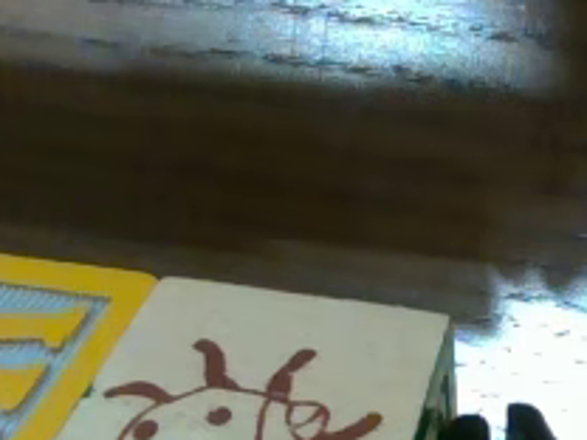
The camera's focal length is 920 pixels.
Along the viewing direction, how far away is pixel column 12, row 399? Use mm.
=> 101 mm
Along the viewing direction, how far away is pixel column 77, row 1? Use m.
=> 0.110 m
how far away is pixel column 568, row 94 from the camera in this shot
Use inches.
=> 3.7 in
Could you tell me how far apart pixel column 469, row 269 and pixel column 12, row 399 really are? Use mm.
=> 51 mm
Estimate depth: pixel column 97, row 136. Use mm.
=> 118 mm
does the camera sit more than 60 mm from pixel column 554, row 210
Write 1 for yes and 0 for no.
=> 1
